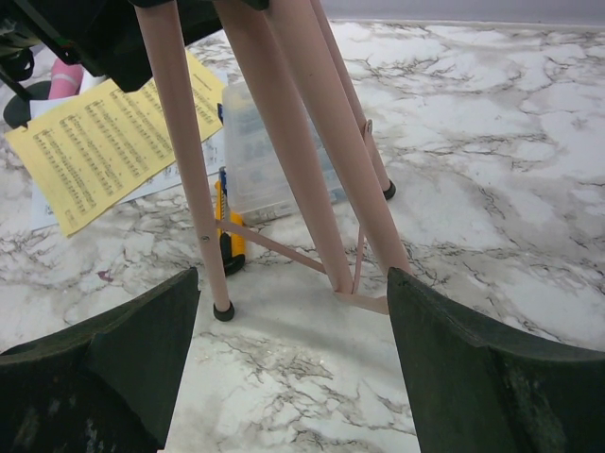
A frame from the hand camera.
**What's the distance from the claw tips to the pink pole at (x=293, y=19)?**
9.1 centimetres

